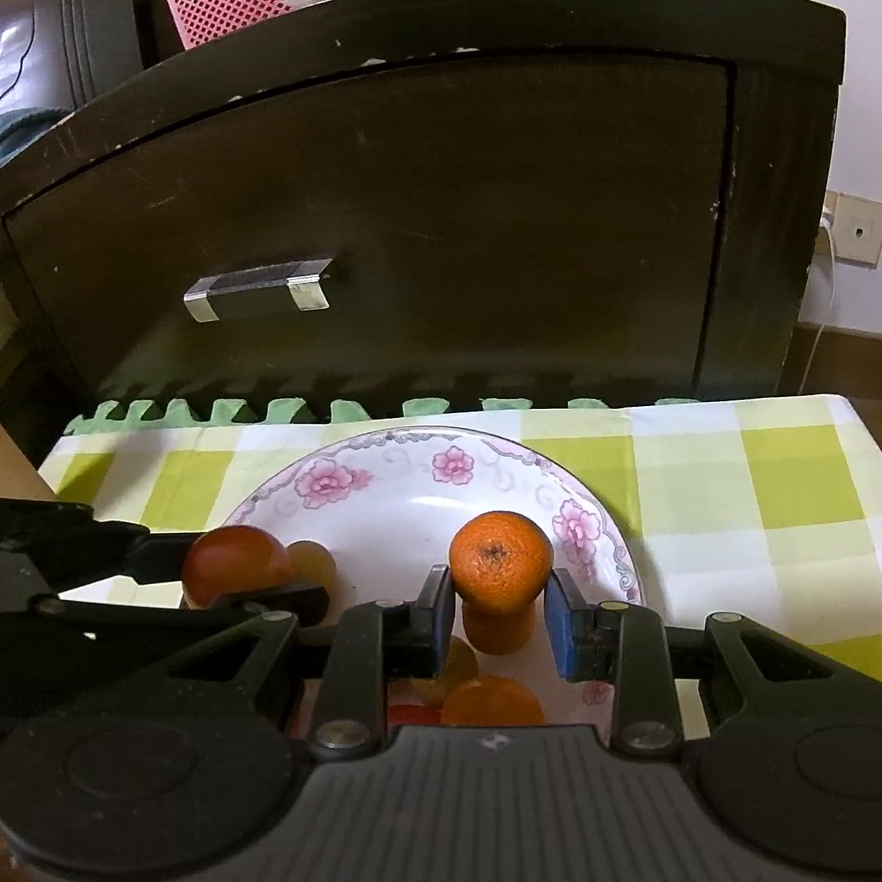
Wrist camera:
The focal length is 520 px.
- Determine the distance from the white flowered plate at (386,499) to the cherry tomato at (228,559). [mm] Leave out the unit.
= 87
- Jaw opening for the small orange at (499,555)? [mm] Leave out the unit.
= 28
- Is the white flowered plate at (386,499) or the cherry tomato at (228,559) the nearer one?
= cherry tomato
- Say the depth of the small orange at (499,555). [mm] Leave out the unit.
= 136
